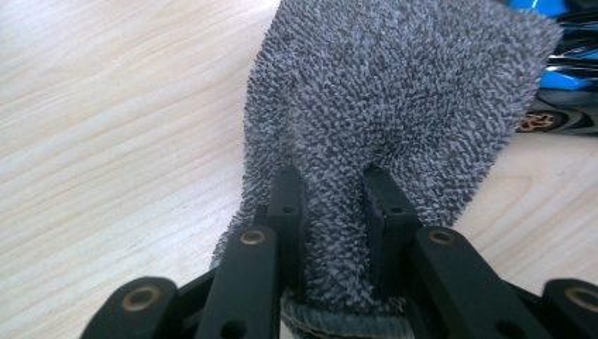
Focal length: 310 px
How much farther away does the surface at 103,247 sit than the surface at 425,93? 48 millimetres.
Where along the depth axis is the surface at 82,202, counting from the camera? 152 millimetres.
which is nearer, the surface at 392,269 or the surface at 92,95 The surface at 392,269.
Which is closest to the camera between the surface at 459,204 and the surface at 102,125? The surface at 459,204.
